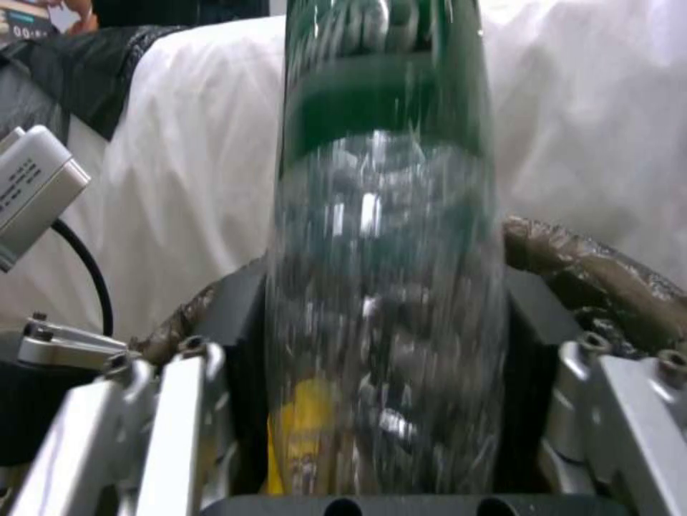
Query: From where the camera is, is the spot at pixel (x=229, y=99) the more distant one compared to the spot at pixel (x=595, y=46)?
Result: Yes
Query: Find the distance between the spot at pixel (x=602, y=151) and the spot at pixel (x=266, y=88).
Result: 0.246 meters
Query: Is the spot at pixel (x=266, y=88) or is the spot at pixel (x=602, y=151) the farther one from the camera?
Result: The spot at pixel (x=266, y=88)
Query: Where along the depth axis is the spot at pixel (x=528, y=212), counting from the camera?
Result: 0.218 meters
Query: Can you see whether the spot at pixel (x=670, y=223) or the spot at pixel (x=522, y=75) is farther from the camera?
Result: The spot at pixel (x=522, y=75)
